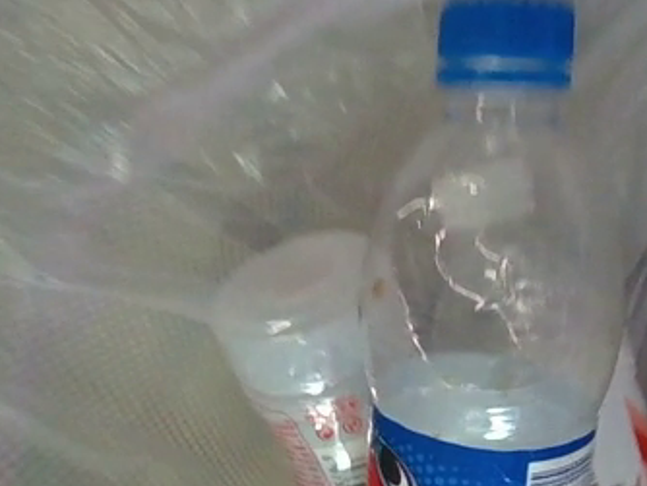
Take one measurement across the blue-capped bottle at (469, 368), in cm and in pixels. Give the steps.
Physical size ≈ 5.9 cm
Endpoints: (371, 367), (611, 371)
Size in pixels = sqrt((611 - 371)^2 + (371 - 367)^2) = 240 px
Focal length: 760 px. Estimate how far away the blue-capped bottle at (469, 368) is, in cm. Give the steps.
Distance from the camera = focal length * physical size / size in pixels = 760 * 5.9 / 240 = 18.7 cm
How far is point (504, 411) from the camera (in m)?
0.17
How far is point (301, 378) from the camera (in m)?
0.21
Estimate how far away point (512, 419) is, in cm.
17.4
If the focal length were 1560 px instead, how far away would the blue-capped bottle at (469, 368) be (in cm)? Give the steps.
Distance from the camera = focal length * physical size / size in pixels = 1560 * 5.9 / 240 = 38.4 cm
